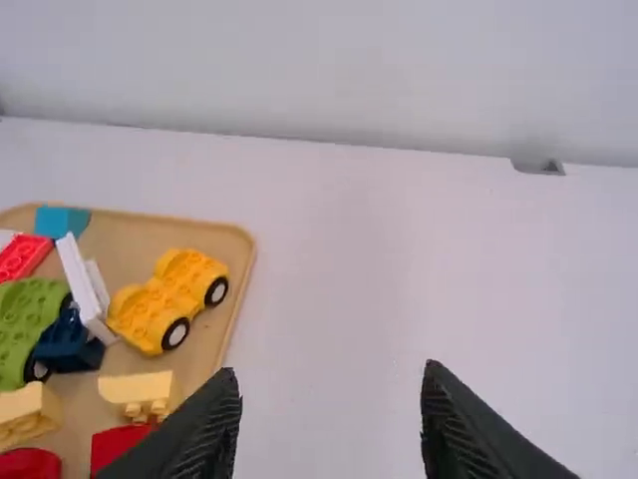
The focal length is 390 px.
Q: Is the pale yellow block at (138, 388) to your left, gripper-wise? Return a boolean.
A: True
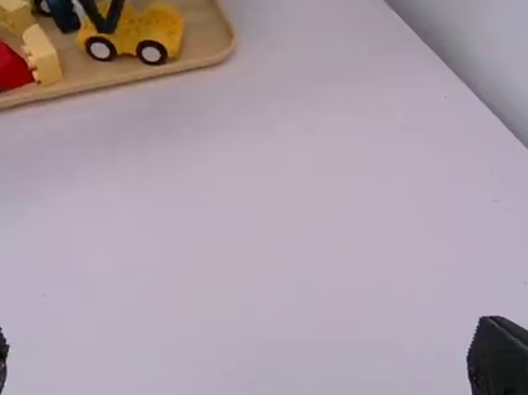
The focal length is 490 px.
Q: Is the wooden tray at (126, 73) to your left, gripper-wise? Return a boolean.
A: True
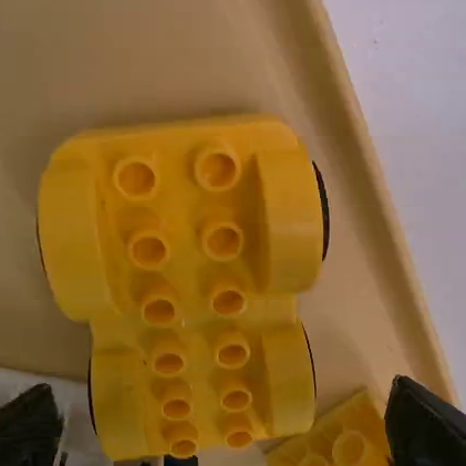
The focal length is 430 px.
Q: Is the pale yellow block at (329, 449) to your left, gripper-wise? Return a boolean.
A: False
